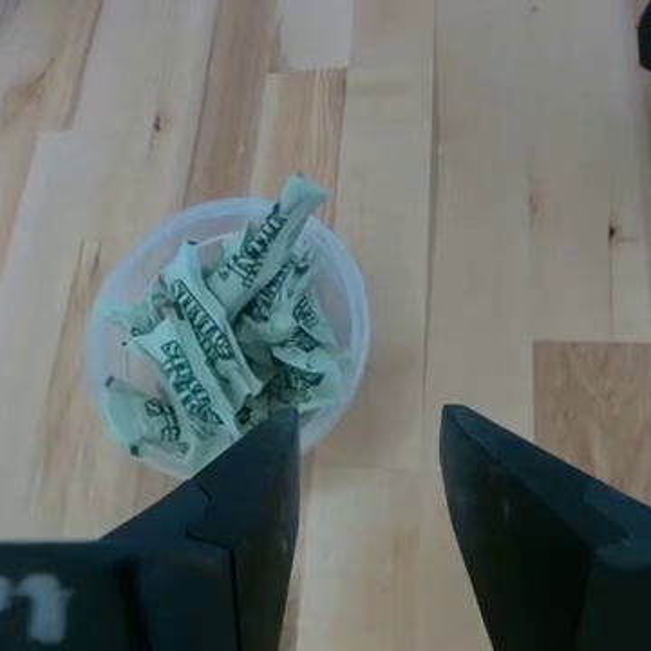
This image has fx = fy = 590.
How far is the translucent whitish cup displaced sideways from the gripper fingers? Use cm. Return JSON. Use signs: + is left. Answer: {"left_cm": 5.3}
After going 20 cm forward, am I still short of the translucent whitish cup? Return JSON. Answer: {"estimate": false}
